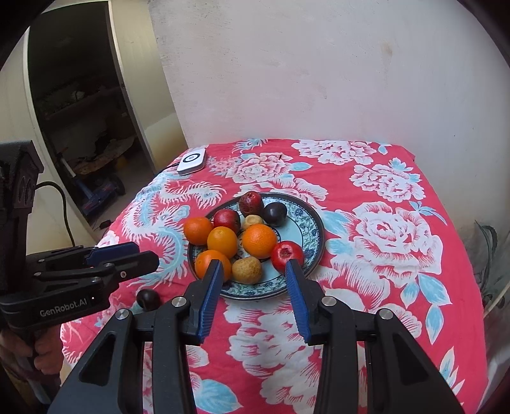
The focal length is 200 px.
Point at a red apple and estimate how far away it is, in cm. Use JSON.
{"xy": [286, 250], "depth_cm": 16.2}
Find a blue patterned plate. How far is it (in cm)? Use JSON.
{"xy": [303, 227], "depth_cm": 21.3}
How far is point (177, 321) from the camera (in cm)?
6.5
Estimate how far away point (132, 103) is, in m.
1.06
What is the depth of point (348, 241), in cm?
19.1
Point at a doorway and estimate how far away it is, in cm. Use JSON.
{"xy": [99, 154], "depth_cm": 217.5}
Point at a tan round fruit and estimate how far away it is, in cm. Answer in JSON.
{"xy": [247, 270], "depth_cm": 16.1}
